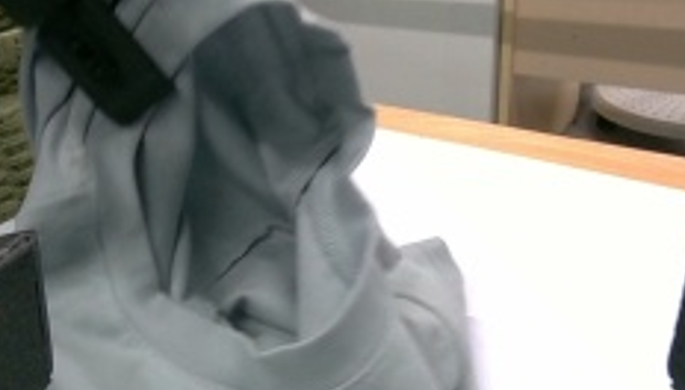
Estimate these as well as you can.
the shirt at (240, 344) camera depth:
7.5 inches.
